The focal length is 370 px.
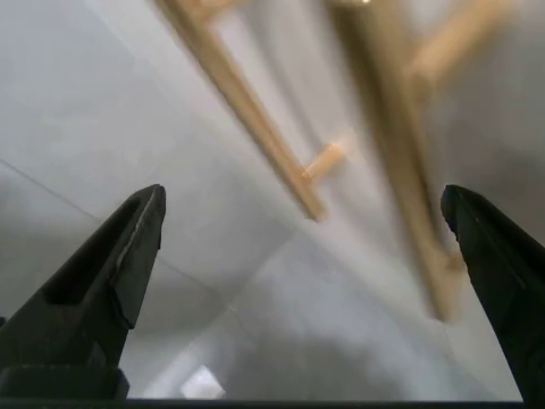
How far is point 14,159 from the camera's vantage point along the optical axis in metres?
0.481

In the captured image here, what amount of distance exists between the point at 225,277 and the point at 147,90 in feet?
1.411

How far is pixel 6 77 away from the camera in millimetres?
433

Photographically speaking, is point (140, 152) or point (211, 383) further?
point (211, 383)

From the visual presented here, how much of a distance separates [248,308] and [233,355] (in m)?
0.103

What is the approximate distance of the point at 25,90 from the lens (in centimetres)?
44.9

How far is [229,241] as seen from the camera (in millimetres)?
767

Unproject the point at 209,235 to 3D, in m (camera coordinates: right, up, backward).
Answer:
(-0.123, -0.061, -0.731)

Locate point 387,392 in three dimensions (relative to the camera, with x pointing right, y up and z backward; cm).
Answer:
(19.9, -32.4, -63.3)

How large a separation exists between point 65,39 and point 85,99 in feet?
0.245

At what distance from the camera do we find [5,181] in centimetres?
48.8

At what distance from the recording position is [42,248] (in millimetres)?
571

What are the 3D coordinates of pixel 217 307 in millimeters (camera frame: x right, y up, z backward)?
(-123, -231, -833)

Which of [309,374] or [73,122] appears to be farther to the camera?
[309,374]

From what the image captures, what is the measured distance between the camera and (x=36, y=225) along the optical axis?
53.7cm

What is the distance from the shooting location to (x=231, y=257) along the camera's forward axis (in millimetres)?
790

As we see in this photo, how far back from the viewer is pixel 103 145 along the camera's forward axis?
532mm

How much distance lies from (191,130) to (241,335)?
46.8cm

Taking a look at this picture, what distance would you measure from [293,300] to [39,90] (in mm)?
584

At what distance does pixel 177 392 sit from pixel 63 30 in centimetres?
75.3
